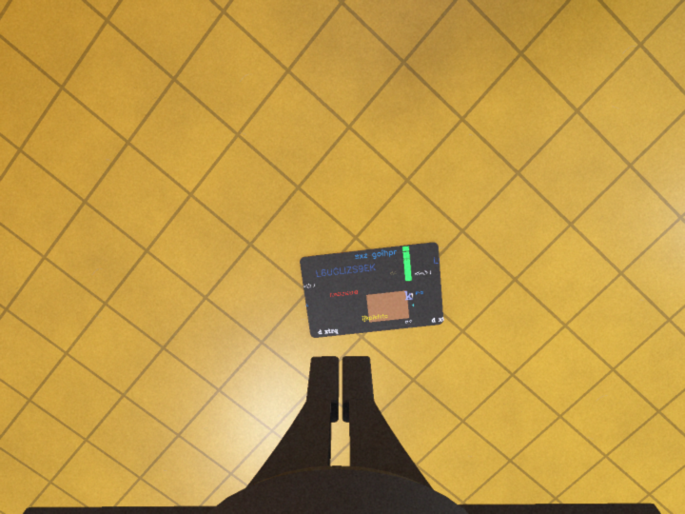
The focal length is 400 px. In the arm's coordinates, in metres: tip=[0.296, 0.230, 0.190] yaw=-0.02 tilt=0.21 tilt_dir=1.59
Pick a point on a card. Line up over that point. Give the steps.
Card: pixel (373, 289)
Spot straight below the gripper: (344, 276)
Gap right in the picture ≈ 0.018 m
Gap up in the picture ≈ -0.009 m
Picture right, in the arm's axes = (cos(yaw), sin(yaw)) = (cos(-0.02), sin(-0.02)) = (1.000, -0.020)
Picture up, in the arm's axes = (-sin(yaw), cos(yaw)) = (0.020, 1.000)
Move = gap right × picture right + gap up × picture up = 0.018 × (1.000, -0.020) + (-0.009) × (0.020, 1.000) = (0.018, -0.009) m
New position = tip + move = (0.296, 0.230) + (0.018, -0.009) = (0.314, 0.221) m
Distance to move = √(0.018² + (-0.009)²) = 0.02012 m
Lined up already (within 0.02 m)? 0.02012 ≥ 0.02, so no
